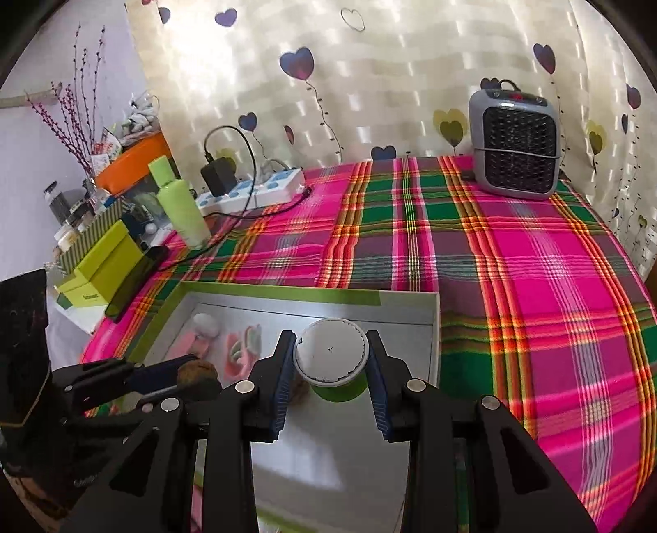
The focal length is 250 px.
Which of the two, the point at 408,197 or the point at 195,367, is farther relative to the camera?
the point at 408,197

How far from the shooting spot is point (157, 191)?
0.468m

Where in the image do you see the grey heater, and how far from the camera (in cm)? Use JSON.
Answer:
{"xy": [515, 139], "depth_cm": 18.7}

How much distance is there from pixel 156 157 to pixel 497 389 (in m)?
0.669

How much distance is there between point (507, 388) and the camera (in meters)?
0.114

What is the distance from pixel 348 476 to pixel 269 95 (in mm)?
556

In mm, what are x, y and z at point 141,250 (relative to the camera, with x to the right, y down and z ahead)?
(-405, -55, 442)

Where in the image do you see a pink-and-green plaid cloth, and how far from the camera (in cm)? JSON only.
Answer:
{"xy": [534, 254], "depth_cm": 17.5}

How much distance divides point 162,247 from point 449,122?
1.808 feet

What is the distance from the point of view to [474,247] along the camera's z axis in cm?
20.4

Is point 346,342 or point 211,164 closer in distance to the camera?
point 346,342

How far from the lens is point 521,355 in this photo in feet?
0.408

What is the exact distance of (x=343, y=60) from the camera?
0.304 meters

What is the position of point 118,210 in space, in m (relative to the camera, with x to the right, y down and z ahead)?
(-0.448, -0.138, 0.391)

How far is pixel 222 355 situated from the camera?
7.64 inches

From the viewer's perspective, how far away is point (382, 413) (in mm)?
74

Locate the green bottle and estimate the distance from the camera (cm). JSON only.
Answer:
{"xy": [180, 204], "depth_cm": 30.7}

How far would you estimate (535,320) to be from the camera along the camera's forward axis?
136 mm

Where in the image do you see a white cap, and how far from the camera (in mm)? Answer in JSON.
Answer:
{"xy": [331, 354], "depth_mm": 106}

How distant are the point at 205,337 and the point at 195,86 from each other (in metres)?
0.541

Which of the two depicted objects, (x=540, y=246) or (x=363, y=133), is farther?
(x=363, y=133)
